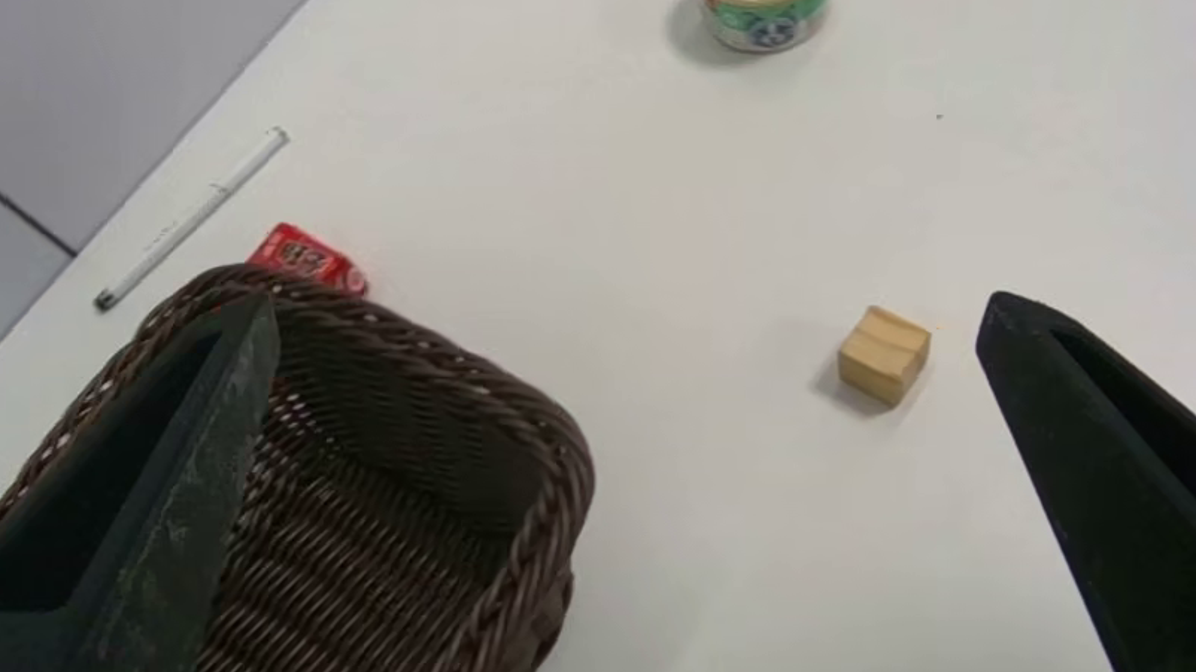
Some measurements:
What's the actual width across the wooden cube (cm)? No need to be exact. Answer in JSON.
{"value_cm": 3}
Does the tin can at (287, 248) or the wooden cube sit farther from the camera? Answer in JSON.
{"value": "tin can"}
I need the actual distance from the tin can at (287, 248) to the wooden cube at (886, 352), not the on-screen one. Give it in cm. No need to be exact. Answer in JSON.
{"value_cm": 27}
